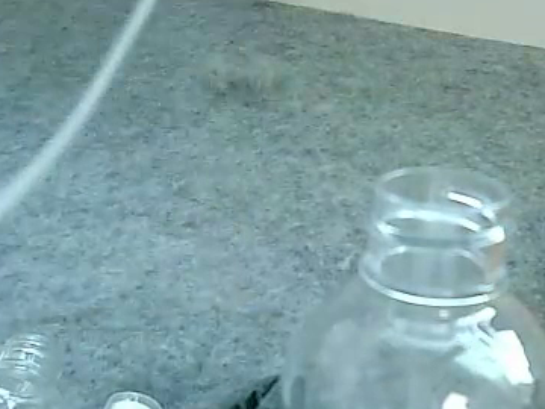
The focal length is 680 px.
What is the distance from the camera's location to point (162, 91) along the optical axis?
389 mm

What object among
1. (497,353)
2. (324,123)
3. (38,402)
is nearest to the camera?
(497,353)

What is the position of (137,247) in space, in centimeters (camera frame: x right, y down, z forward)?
(-5.5, 1.8, 29.1)

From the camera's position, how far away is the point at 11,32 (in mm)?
450

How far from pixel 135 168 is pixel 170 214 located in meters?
0.04

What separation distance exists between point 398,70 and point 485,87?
51 mm

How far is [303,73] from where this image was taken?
0.40 meters

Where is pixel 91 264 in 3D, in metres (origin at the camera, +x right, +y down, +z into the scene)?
(-0.071, 0.024, 0.285)

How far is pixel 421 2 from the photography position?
430 mm

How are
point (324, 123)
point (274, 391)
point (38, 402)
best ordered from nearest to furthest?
point (274, 391) < point (38, 402) < point (324, 123)

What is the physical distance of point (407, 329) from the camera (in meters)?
0.11

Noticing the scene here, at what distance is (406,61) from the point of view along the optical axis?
0.40 meters

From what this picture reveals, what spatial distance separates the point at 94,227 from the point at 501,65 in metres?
0.24

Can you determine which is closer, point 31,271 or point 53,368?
point 53,368

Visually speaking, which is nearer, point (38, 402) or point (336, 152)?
point (38, 402)

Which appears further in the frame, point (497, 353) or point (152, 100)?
point (152, 100)

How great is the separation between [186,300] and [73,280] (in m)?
0.05

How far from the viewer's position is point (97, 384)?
9.40 inches

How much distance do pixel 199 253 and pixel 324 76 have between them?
154 millimetres

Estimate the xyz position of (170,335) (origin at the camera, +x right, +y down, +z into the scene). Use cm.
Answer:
(-3.7, 4.8, 25.3)

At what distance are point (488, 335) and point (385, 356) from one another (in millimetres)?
18

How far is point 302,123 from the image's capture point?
1.174 ft

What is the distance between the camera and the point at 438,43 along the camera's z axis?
0.42 m
